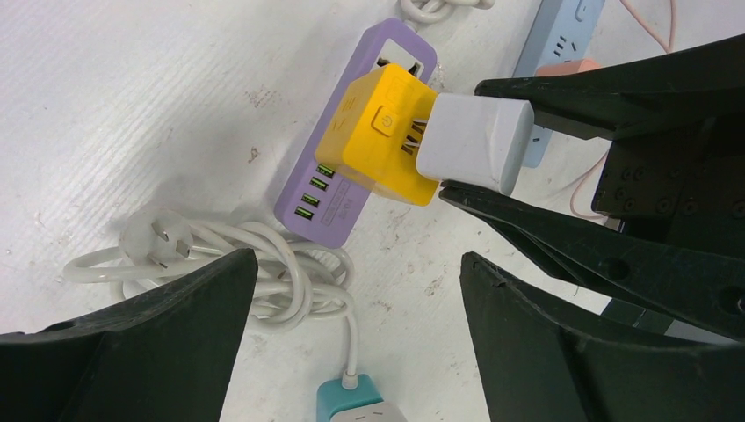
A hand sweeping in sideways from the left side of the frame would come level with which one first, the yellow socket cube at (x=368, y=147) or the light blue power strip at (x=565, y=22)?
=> The yellow socket cube
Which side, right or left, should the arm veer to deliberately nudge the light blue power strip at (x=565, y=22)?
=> Right
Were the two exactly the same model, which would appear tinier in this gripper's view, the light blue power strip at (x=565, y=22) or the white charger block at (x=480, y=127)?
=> The light blue power strip
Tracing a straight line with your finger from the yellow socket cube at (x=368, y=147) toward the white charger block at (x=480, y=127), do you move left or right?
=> Right
